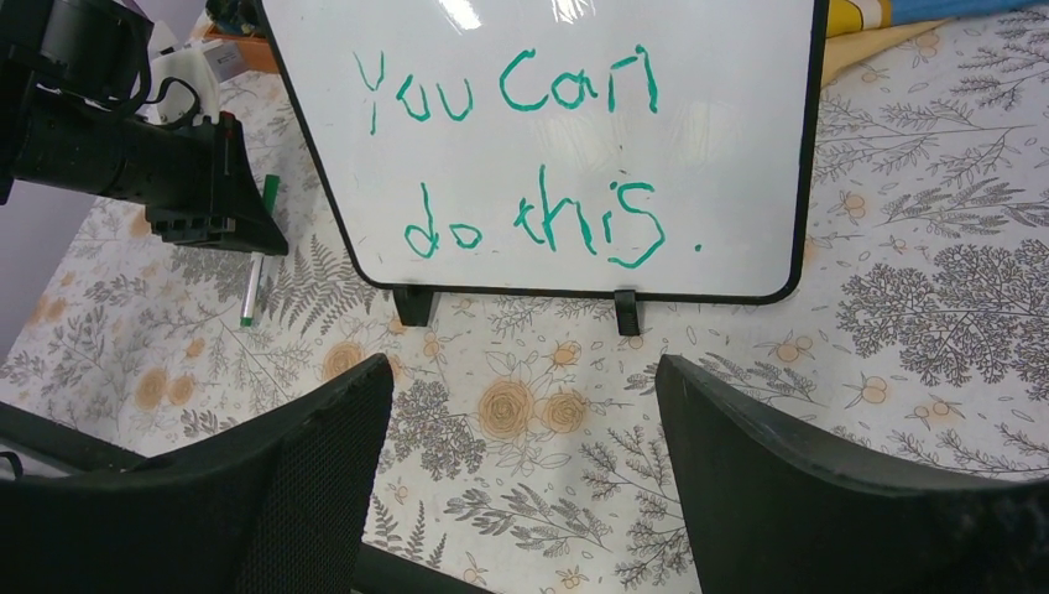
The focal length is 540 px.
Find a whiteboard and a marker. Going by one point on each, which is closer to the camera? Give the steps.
Whiteboard: at (562, 141), depth: about 29.0 cm
Marker: at (249, 302), depth: about 47.4 cm
Comparison: 29.0 < 47.4
Closer to the camera: whiteboard
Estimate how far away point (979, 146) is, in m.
0.315
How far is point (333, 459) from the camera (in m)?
0.103
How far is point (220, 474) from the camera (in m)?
0.068
